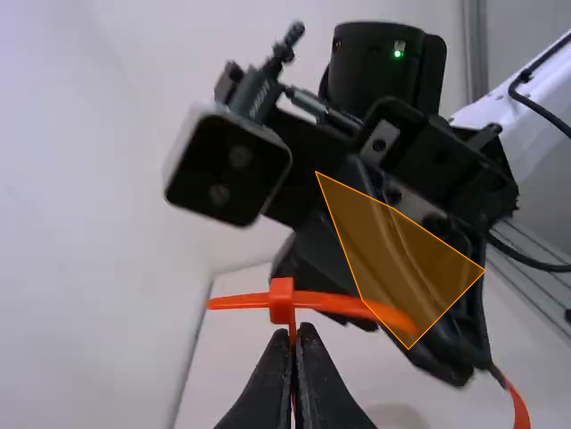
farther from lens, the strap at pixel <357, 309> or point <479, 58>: point <479, 58>
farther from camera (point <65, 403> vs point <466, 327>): point <65, 403>
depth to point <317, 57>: 81.8 centimetres
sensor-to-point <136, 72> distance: 81.4 centimetres
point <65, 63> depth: 61.5 centimetres
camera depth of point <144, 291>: 66.3 centimetres
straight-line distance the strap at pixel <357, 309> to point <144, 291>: 65.7 centimetres
